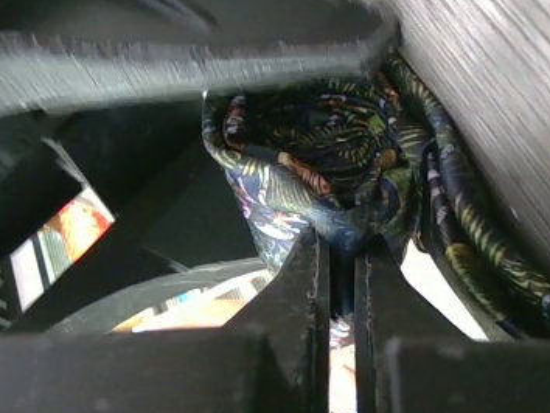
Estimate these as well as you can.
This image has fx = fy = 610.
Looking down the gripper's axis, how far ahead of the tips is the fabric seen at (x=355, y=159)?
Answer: 0.3 in.
